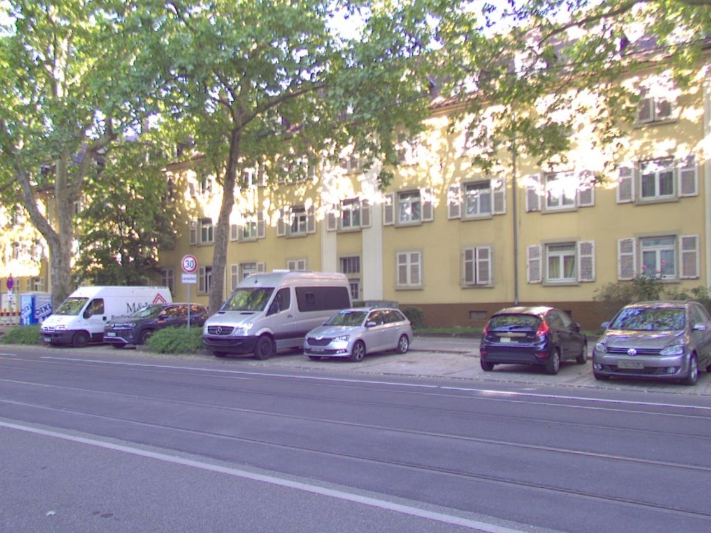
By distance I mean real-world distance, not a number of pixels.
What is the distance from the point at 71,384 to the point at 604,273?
2120 cm

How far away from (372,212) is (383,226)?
36.6 inches

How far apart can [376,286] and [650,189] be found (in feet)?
39.9

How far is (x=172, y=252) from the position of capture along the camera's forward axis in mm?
39581

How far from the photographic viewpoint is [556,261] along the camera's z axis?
27777mm

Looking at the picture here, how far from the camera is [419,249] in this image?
1202 inches

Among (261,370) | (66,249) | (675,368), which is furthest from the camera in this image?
(66,249)

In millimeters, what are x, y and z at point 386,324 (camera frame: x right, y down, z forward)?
(879, 1677, 19036)

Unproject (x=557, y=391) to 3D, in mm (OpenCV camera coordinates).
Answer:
(3350, 2058, 11095)

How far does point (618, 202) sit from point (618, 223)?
770mm

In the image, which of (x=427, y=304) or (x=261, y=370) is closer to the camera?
(x=261, y=370)

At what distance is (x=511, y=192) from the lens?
28343mm

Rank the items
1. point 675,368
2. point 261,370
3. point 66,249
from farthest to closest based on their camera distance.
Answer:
1. point 66,249
2. point 261,370
3. point 675,368

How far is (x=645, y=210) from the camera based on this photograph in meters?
25.7

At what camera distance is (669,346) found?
1253cm

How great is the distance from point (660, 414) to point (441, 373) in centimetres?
671

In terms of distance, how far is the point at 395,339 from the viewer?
63.1 feet

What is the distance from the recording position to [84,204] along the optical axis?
1763 inches

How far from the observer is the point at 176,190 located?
130ft

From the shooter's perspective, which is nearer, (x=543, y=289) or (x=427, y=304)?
(x=543, y=289)

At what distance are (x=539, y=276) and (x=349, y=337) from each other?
12822 millimetres

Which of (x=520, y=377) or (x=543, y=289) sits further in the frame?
(x=543, y=289)

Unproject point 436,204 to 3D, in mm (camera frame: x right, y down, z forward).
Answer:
(3649, -2771, 30176)
